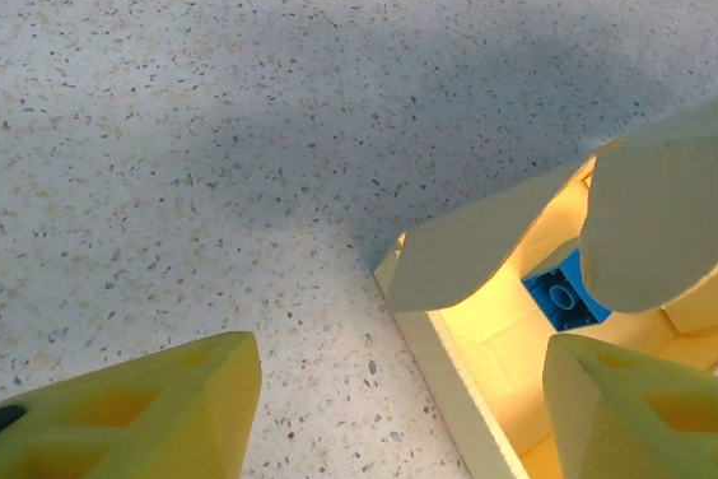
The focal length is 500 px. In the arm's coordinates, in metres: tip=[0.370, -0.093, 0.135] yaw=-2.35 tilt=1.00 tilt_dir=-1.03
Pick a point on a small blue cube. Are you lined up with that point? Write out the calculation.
Small blue cube: pixel (556, 291)
Spot straight below the gripper: (291, 395)
Gap right in the picture ≈ 0.120 m
Gap up in the picture ≈ 0.049 m
Picture right, in the arm's axes = (cos(yaw), sin(yaw)) = (cos(-2.35), sin(-2.35)) = (-0.703, -0.711)
Picture up, in the arm's axes = (-sin(yaw), cos(yaw)) = (0.711, -0.703)
Move = gap right × picture right + gap up × picture up = 0.120 × (-0.703, -0.711) + 0.049 × (0.711, -0.703) = (-0.050, -0.120) m
New position = tip + move = (0.370, -0.093) + (-0.050, -0.120) = (0.320, -0.213) m
Distance to move = √((-0.050)² + (-0.120)²) = 0.130 m
Lined up (within 0.02 m)? 0.130 ≥ 0.02, so no
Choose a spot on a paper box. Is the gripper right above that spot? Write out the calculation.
Paper box: pixel (466, 330)
Spot straight below the gripper: (291, 395)
Gap right in the picture ≈ 0.079 m
Gap up in the picture ≈ 0.031 m
Picture right, in the arm's axes = (cos(yaw), sin(yaw)) = (cos(-2.35), sin(-2.35)) = (-0.703, -0.711)
Picture up, in the arm's axes = (-sin(yaw), cos(yaw)) = (0.711, -0.703)
Move = gap right × picture right + gap up × picture up = 0.079 × (-0.703, -0.711) + 0.031 × (0.711, -0.703) = (-0.033, -0.078) m
New position = tip + move = (0.370, -0.093) + (-0.033, -0.078) = (0.337, -0.171) m
Distance to move = √((-0.033)² + (-0.078)²) = 0.085 m
Lined up (within 0.02 m)? 0.085 ≥ 0.02, so no
